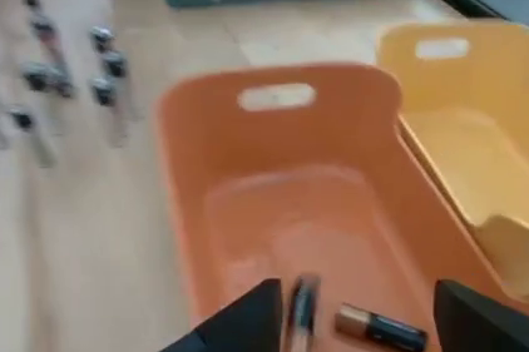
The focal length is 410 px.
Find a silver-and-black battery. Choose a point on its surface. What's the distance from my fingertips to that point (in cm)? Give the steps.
Where the fingertips would meet: at (362, 292), depth ≈ 10.9 cm
Silver-and-black battery: at (21, 114), depth ≈ 24.2 cm
Ahead = object depth - fingertip depth = 24.2 - 10.9 = 13.3 cm
Right of the fingertips ≈ -19.2 cm
Down from the fingertips ≈ -8.4 cm
Distance = √(ahead² + right² + down²) = √(13.3² + (-19.2)² + (-8.4)²) = 24.8 cm
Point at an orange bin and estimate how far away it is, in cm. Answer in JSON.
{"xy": [305, 196], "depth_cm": 27.8}
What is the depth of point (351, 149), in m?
0.288
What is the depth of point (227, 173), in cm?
27.0
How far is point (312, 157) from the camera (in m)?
0.291
